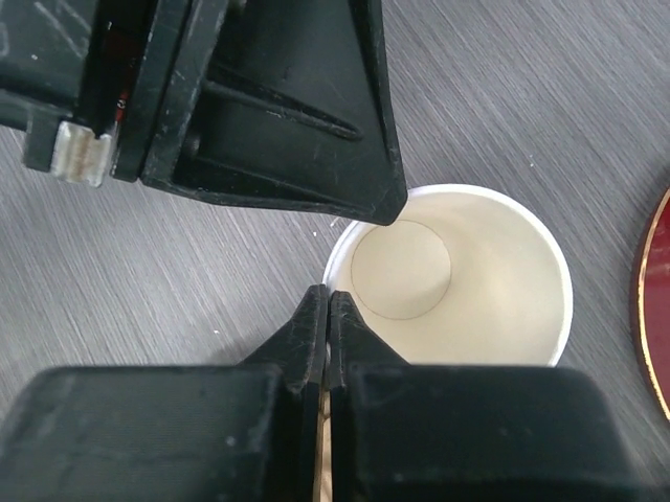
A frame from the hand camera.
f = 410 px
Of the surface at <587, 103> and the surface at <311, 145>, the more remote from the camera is the surface at <587, 103>.
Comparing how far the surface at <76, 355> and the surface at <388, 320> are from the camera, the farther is the surface at <76, 355>.
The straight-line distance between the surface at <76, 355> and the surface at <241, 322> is 0.133 m.
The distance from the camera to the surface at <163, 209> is 0.317 m.
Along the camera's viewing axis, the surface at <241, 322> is 0.299 m out.
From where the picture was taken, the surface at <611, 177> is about 0.279 m away.
